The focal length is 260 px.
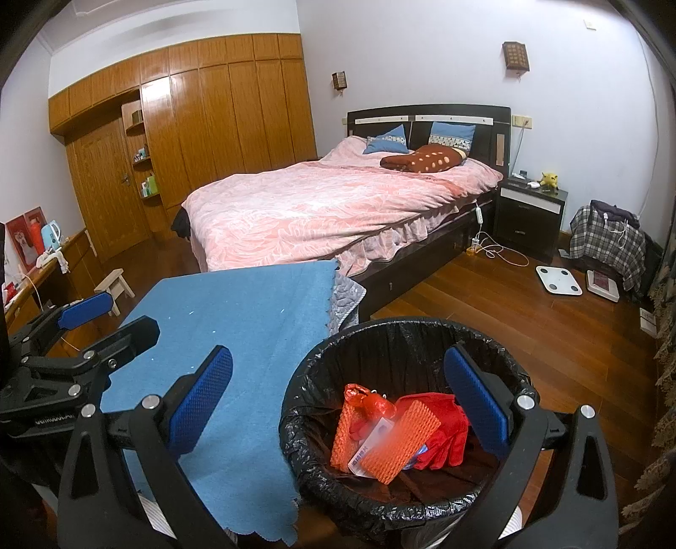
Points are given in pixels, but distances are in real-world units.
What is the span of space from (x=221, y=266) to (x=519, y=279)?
1.52 metres

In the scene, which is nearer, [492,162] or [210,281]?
[210,281]

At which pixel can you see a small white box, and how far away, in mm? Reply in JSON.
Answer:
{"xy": [372, 443], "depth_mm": 334}

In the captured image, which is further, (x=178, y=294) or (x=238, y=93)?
(x=238, y=93)

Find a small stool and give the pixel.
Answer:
(113, 283)

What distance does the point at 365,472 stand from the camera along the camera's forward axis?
12.13 inches

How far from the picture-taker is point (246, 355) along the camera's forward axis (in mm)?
426

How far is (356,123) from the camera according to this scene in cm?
263.0

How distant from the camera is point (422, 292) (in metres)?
1.31

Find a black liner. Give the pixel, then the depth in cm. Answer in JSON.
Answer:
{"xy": [295, 422], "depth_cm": 27.7}

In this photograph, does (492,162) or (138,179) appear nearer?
(492,162)

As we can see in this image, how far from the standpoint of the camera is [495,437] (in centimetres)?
6.3

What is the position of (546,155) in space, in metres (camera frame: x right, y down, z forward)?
(1.511, -0.890, 1.275)

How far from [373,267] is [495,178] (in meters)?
1.30

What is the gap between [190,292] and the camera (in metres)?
0.63

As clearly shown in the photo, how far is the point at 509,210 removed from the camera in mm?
1442

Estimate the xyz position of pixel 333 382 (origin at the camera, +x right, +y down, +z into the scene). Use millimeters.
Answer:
(-10, 168, 387)

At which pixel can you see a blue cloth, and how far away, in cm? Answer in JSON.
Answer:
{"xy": [236, 322], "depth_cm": 50.7}

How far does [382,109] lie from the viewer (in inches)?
89.74

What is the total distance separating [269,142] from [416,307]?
3.01 metres

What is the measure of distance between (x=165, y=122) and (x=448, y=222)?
3.15 meters

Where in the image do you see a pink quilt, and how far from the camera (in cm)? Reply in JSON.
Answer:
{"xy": [338, 202], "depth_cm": 104.4}
